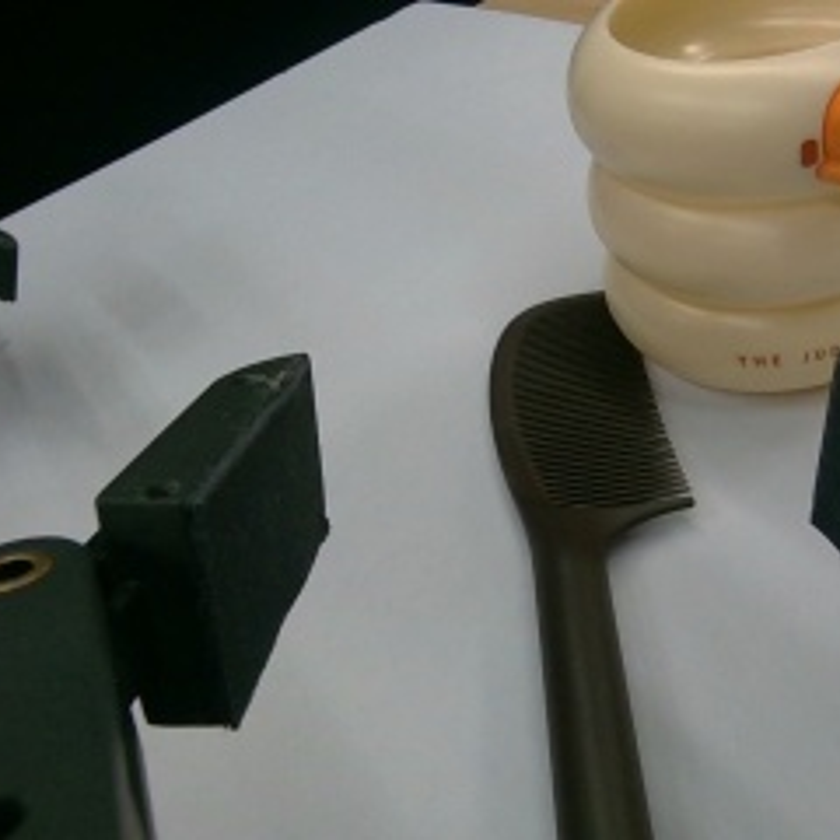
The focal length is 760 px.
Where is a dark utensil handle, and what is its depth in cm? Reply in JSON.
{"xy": [593, 733], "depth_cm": 15.5}
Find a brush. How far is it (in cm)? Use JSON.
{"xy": [593, 470], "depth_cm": 21.4}
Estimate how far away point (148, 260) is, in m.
0.379
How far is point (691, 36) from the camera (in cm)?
22.3
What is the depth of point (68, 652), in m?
0.059
